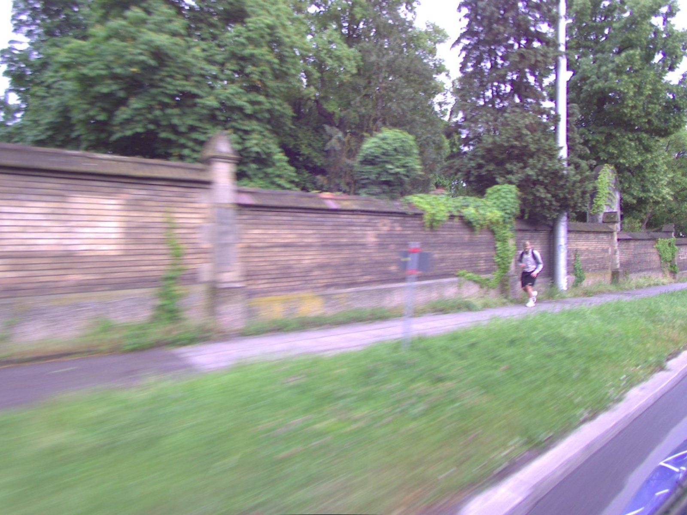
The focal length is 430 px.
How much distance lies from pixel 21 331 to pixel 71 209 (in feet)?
5.21

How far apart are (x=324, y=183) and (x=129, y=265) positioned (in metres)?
16.4

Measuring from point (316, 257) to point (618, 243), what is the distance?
15.5m

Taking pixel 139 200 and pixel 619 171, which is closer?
pixel 139 200

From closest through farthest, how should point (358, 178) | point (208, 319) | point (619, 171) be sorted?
point (208, 319) → point (358, 178) → point (619, 171)

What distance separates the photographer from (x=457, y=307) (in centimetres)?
1036

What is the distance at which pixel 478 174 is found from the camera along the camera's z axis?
14024mm

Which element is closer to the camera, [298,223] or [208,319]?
[208,319]

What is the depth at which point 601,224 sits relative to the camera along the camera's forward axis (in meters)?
17.5

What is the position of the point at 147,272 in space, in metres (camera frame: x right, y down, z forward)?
(-2.89, 0.21, 6.20)

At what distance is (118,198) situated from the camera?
5.92 metres

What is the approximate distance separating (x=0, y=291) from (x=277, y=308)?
3.95 m

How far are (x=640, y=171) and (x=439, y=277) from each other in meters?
14.8

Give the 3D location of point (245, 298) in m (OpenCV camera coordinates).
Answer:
(-1.59, 0.63, 6.87)

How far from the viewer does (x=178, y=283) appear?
6.49 meters

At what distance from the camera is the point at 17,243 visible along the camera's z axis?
206 inches

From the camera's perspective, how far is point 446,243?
1079 centimetres

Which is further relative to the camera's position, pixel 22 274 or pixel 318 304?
pixel 318 304

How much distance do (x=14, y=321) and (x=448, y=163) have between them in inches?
543

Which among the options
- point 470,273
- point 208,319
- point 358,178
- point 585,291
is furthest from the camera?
point 585,291

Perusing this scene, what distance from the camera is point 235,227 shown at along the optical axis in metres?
7.10

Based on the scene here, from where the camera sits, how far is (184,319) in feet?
21.2

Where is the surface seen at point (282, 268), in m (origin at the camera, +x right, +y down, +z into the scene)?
(-1.11, 0.19, 7.71)
